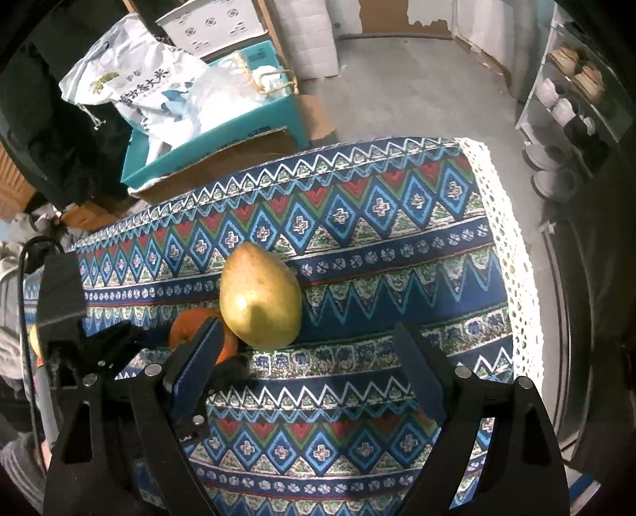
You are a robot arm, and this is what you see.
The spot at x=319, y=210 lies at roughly 0.218 metres from the camera.
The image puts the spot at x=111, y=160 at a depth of 0.479 metres.
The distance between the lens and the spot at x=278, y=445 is 0.169 metres.
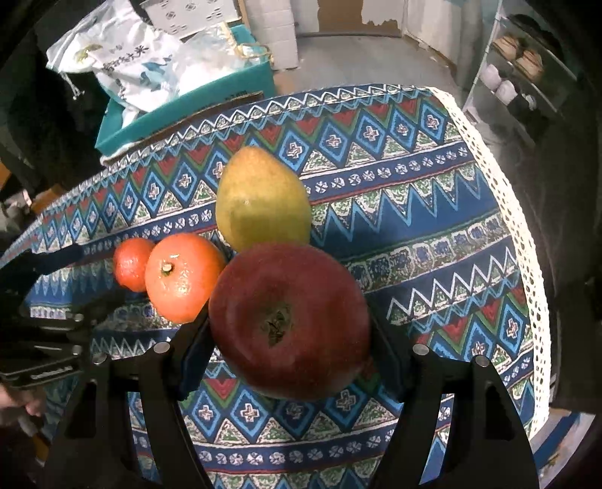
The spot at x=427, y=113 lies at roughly 0.177 metres from the camera.
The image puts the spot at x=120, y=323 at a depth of 0.170 metres.
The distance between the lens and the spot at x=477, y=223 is 0.144 metres.
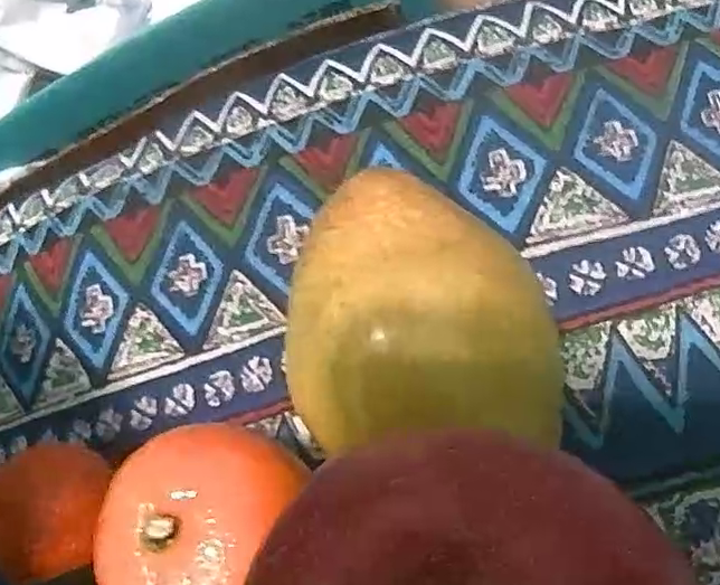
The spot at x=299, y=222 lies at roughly 0.224 metres from the camera.
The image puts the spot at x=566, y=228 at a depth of 0.197 metres.
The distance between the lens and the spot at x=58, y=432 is 0.223 metres.
